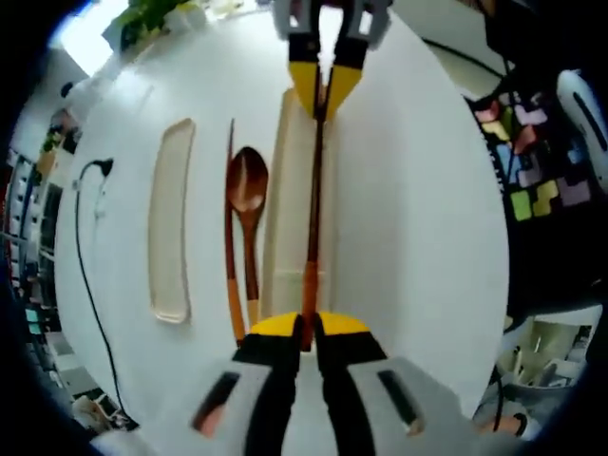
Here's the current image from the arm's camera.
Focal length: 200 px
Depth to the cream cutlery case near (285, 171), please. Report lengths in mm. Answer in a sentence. Looking through the camera, the cream cutlery case near (285, 171) is about 169 millimeters away.
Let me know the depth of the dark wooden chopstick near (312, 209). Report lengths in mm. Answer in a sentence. The depth of the dark wooden chopstick near (312, 209) is 149 millimeters.
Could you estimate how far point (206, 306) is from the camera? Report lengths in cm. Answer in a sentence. Point (206, 306) lies at roughly 15.4 centimeters from the camera.
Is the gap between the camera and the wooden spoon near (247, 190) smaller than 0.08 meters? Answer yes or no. no
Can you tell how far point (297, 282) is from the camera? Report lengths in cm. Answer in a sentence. From where the picture was taken, point (297, 282) is about 14.9 centimeters away.
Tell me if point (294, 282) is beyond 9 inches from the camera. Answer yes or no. no
